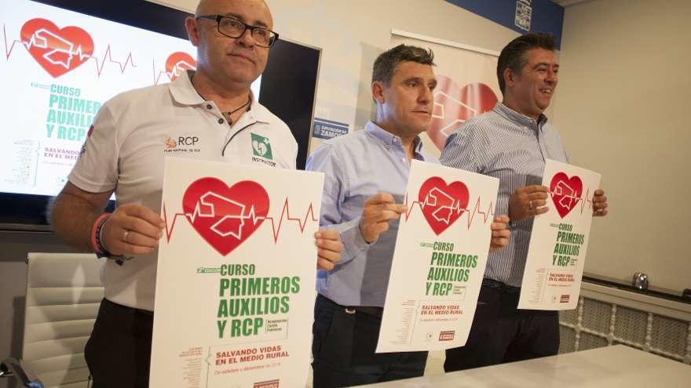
Question: What's the span of the eyeglasses @ (241, 28) along its longest direction?
A) 0.29 m B) 0.16 m
Answer: B

